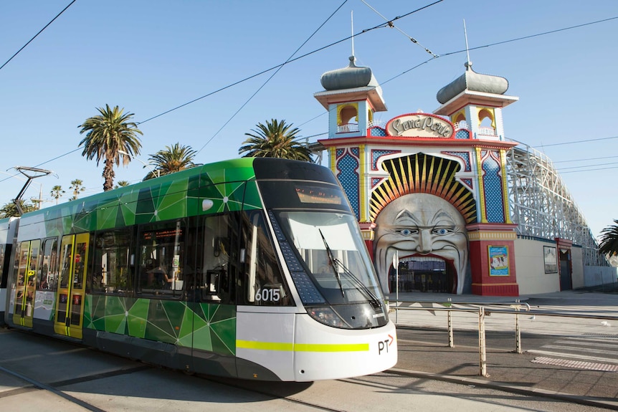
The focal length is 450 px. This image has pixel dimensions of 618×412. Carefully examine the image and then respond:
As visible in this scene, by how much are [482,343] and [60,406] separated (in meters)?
6.92

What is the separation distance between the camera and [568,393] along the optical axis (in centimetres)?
683

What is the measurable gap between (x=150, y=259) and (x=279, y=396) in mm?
3609

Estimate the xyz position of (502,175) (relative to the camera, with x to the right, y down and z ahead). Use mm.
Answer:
(14297, -2273, 32969)

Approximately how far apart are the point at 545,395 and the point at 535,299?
83.1 feet

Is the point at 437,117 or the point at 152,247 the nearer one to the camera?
the point at 152,247

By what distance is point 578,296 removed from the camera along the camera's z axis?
1289 inches

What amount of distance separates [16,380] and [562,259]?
47077 mm

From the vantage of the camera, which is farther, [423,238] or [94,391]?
[423,238]

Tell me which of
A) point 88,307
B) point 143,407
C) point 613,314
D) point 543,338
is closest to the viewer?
point 143,407

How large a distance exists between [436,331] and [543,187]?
38.1 meters

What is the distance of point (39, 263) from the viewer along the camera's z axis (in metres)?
12.4

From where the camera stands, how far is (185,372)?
809 centimetres

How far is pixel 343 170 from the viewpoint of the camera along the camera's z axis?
1292 inches

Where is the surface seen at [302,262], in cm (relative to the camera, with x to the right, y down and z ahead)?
(-10, 81, 642)

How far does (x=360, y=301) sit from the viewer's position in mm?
6535

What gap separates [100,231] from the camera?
33.2 ft

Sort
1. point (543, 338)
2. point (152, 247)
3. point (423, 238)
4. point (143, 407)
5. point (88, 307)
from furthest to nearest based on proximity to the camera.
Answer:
point (423, 238) → point (543, 338) → point (88, 307) → point (152, 247) → point (143, 407)

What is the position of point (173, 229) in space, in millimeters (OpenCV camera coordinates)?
(-2428, 423, 7992)

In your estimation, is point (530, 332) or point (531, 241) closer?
point (530, 332)

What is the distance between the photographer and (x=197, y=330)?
7.08 meters

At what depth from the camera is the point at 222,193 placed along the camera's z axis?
23.8 ft

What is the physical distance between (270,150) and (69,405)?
95.8ft
